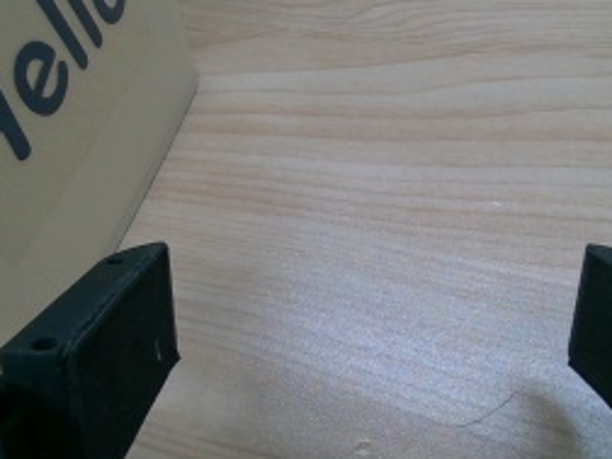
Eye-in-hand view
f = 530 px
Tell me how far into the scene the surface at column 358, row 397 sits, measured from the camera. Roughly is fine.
11 centimeters
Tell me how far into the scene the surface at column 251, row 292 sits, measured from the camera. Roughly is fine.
13 centimeters
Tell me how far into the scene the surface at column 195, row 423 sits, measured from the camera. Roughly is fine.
12 centimeters
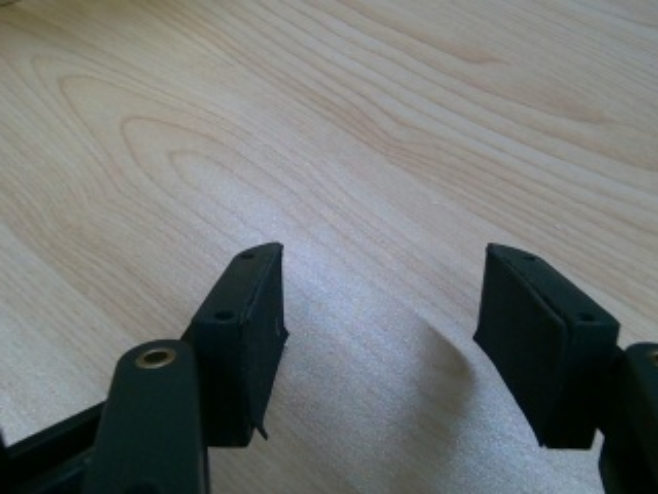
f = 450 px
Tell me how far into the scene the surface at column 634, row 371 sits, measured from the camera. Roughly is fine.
6 centimeters
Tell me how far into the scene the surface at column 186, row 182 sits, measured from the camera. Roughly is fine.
13 centimeters
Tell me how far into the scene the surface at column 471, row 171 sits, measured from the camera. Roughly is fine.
15 centimeters
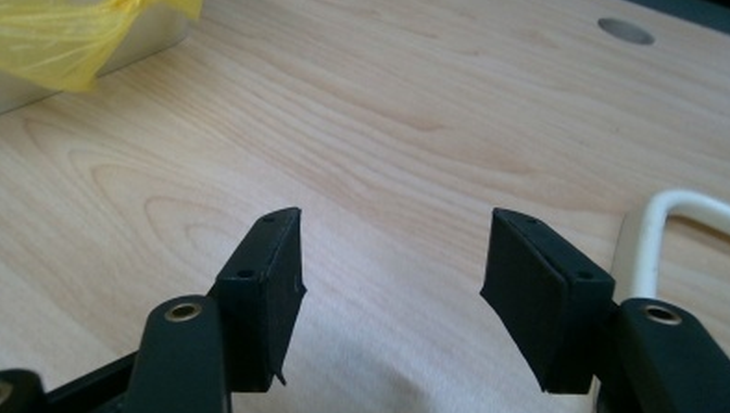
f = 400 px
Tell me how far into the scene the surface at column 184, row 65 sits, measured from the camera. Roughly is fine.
22 centimeters
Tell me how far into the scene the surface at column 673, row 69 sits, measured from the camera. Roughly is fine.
32 centimeters
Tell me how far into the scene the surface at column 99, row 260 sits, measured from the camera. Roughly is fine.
14 centimeters
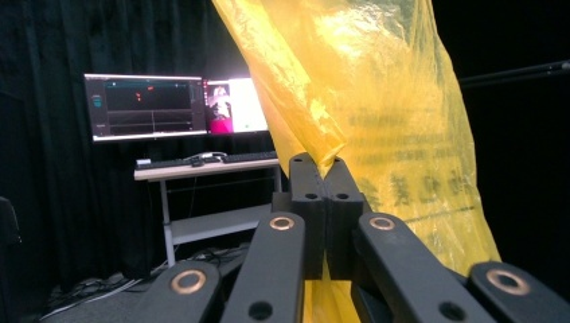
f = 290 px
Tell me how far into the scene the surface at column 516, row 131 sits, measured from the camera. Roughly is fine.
100 centimeters
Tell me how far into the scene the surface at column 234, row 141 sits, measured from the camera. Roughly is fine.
203 centimeters
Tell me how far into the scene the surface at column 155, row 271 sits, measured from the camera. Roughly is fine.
181 centimeters
